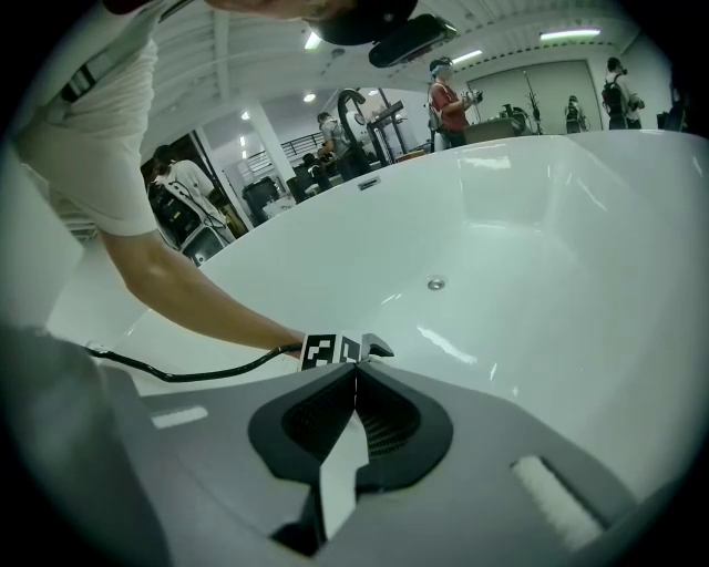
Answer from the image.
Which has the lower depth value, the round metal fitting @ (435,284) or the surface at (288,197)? the round metal fitting @ (435,284)
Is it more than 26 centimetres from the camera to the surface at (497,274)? yep
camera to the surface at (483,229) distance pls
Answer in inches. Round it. about 30 inches
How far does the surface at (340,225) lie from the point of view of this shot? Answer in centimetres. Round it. about 55 centimetres
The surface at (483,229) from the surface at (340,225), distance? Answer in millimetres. about 779 millimetres
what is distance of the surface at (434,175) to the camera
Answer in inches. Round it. about 29 inches
